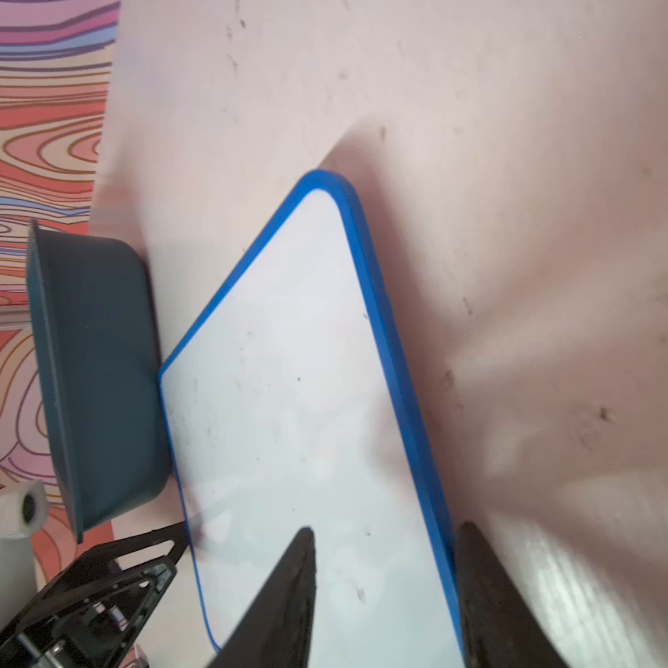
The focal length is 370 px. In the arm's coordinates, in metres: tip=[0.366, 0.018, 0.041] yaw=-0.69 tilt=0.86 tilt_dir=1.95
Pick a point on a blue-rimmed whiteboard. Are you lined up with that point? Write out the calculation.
Blue-rimmed whiteboard: at (300, 443)
Where the gripper would land, going straight down: (434, 520)
Offset right in the picture ≈ -0.072 m
Offset up in the picture ≈ 0.001 m
Picture right, in the arm's axes = (cos(yaw), sin(yaw)) = (cos(-0.69), sin(-0.69)) = (0.771, -0.637)
Picture up, in the arm's axes = (-sin(yaw), cos(yaw)) = (0.637, 0.771)
Move = offset right × picture right + offset up × picture up = -0.072 × (0.771, -0.637) + 0.001 × (0.637, 0.771) = (-0.055, 0.047) m
New position = tip + move = (0.366, 0.018) + (-0.055, 0.047) = (0.311, 0.065) m
Length of the move = √((-0.055)² + 0.047²) = 0.072 m
Lined up (within 0.02 m)? 0.072 ≥ 0.02, so no
